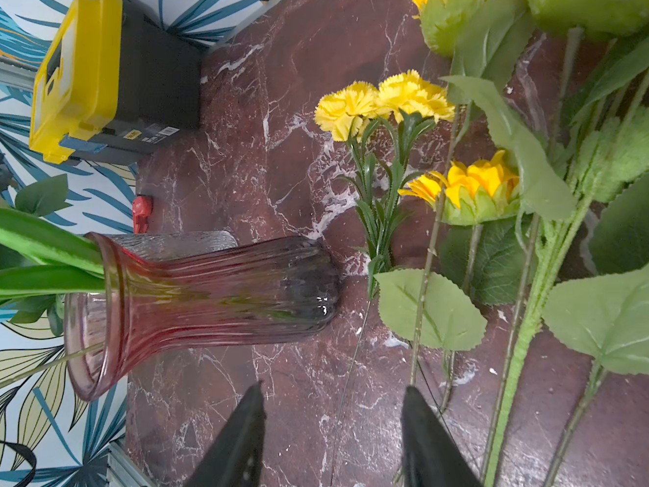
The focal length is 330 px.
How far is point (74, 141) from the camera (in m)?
0.557
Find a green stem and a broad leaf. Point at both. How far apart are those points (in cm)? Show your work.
Green stem: at (597, 375), depth ~ 20.5 cm
Broad leaf: at (544, 191), depth ~ 18.7 cm
Difference in the image plane ~ 11.4 cm
Depth difference = 20.5 - 18.7 = 1.8 cm
Straight-line distance = sqrt(difference in the image plane**2 + depth difference**2) = sqrt(11.4**2 + 1.8**2) = 11.5 cm
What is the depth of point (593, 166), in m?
0.204
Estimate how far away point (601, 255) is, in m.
0.200
